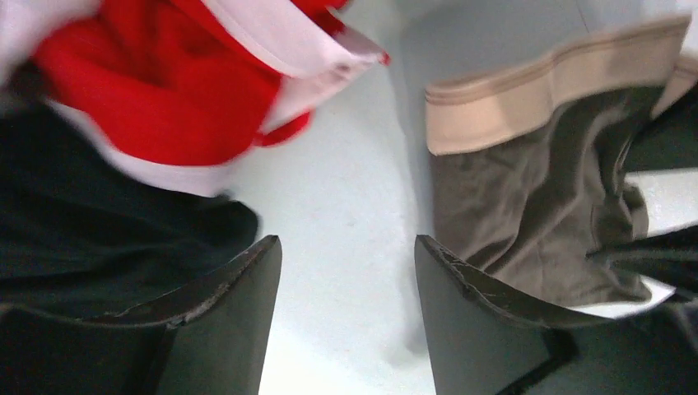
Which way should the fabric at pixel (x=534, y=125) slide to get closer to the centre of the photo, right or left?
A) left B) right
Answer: A
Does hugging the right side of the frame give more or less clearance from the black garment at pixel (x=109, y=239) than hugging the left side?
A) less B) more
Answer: B
